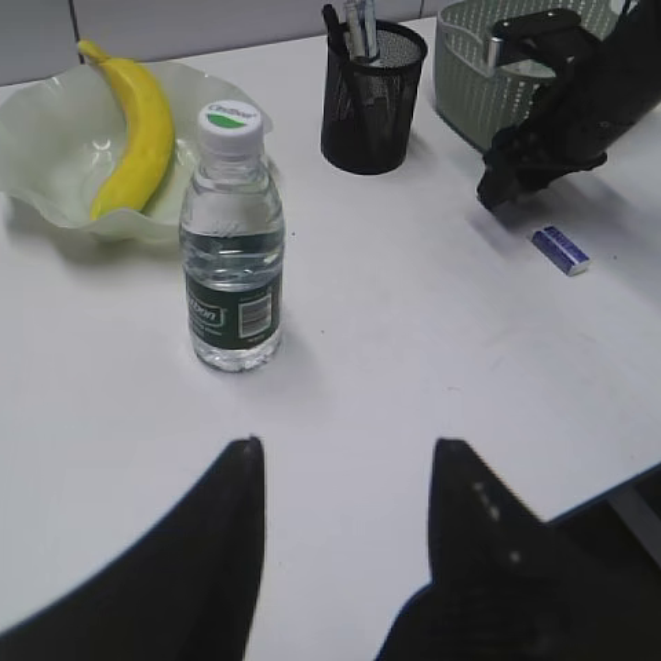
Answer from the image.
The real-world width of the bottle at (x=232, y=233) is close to 2.2 in.
